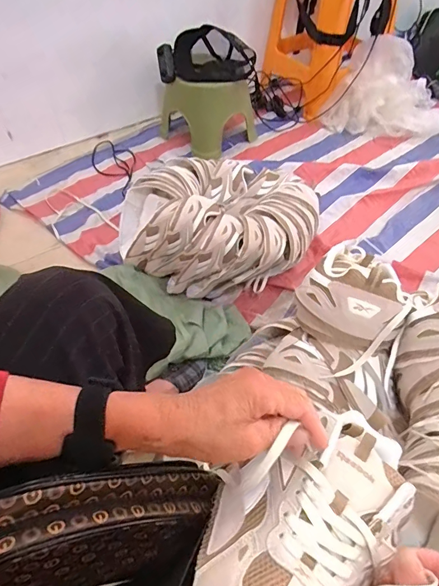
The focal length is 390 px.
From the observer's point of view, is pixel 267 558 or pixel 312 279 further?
pixel 312 279

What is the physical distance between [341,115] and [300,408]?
1441 millimetres

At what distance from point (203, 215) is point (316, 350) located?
47.3 cm

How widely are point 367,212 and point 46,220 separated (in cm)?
100.8

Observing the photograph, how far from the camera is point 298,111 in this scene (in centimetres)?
154.2

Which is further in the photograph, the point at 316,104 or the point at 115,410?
the point at 316,104

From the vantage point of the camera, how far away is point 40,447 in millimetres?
276

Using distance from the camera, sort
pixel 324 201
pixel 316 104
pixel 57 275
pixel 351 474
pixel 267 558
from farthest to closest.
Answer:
pixel 316 104 → pixel 324 201 → pixel 57 275 → pixel 351 474 → pixel 267 558

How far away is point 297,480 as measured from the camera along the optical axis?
31.1 cm

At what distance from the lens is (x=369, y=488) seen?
0.32 m

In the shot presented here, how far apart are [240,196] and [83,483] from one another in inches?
35.17

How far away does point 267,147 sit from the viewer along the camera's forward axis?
1.48 meters

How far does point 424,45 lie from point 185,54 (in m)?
1.38

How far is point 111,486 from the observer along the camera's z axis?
0.29 m

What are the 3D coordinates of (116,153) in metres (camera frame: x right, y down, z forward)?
(-0.400, -0.541, 1.519)

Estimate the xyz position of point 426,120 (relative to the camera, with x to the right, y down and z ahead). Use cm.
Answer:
(76.3, -63.7, 144.0)

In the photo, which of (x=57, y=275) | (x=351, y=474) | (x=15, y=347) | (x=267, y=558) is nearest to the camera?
(x=267, y=558)

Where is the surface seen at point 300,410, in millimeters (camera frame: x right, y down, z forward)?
(62, 90, 298)

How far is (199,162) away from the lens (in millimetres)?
1095

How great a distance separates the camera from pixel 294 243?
3.058 ft

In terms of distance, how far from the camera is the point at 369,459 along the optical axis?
0.34 meters

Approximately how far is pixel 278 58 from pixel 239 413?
5.599 ft

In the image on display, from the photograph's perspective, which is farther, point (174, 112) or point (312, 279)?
point (174, 112)
